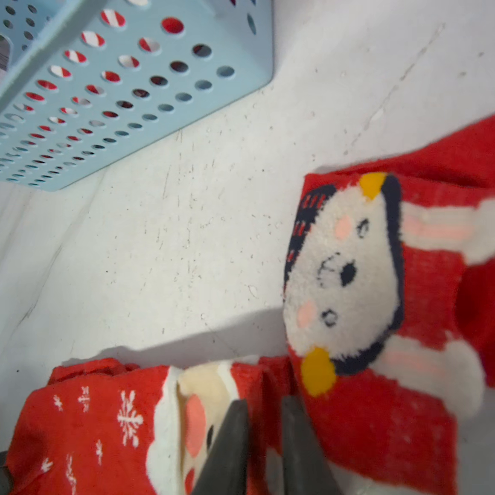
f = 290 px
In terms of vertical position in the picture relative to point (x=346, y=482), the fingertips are further up.
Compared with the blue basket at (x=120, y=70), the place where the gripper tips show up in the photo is lower.
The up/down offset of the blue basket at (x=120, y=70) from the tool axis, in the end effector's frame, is 0.098 m up.
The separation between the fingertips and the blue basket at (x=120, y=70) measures 0.151 m.
